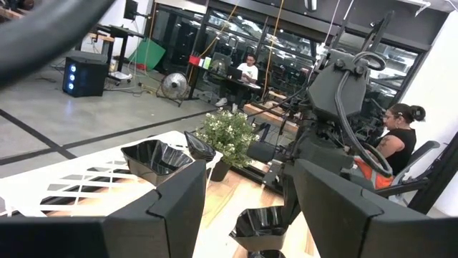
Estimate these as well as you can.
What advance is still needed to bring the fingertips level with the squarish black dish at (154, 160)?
24.9 centimetres.
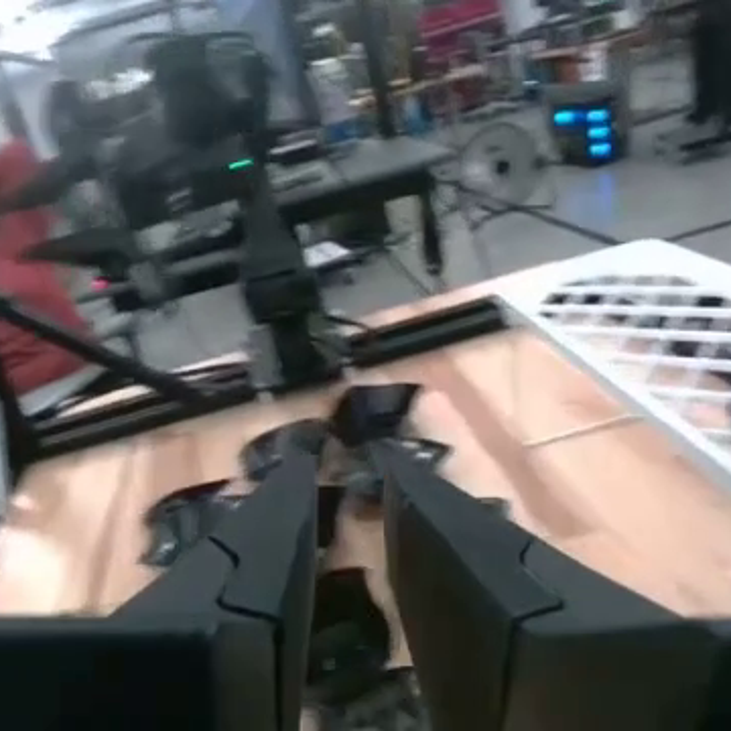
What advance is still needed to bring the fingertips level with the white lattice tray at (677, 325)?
28.3 centimetres.
